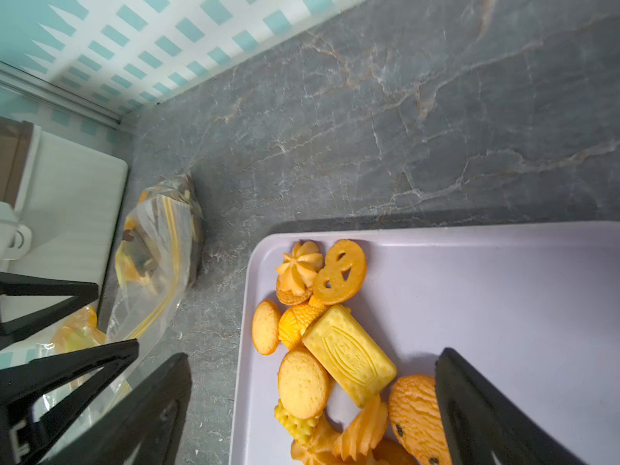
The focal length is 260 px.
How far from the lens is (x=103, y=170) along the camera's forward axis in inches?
18.17

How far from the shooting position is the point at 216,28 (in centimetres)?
35.2

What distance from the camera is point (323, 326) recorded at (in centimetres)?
17.9

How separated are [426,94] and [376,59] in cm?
6.0

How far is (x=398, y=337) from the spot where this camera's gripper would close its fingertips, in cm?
10.1

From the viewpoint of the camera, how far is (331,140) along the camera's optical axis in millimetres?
235

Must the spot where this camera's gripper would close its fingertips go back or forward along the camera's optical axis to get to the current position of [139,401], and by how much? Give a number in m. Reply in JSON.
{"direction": "back", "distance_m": 0.024}

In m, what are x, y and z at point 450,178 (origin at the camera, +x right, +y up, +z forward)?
(0.094, 0.034, 0.174)

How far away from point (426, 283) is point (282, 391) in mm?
125

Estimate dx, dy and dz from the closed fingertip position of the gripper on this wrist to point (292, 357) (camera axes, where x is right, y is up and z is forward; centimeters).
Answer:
(-1.3, -3.6, 9.5)

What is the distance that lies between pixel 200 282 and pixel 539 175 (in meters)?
0.324

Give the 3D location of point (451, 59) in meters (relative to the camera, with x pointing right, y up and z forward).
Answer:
(0.101, 0.116, 0.184)

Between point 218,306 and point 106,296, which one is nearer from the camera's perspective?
point 218,306

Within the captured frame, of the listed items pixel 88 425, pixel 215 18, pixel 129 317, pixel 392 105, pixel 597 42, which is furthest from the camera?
pixel 88 425

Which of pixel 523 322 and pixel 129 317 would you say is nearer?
pixel 523 322

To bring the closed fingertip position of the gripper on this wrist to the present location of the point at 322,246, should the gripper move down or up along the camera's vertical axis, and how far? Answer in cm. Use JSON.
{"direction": "up", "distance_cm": 3.7}

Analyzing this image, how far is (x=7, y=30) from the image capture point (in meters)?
0.402

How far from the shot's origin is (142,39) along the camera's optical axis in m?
0.388

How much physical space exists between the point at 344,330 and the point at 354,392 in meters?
0.037

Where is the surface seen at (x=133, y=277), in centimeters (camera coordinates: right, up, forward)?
(-18.7, -4.4, 27.7)

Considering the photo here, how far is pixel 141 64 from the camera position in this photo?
17.46 inches

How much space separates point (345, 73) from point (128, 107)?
23.10 inches

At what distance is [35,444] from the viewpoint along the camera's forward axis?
0.520ft

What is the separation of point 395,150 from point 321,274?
10.5cm

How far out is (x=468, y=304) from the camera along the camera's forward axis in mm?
157

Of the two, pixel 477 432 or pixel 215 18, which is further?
pixel 215 18

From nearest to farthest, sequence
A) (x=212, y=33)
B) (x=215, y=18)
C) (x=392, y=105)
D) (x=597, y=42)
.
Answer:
(x=597, y=42) < (x=392, y=105) < (x=215, y=18) < (x=212, y=33)
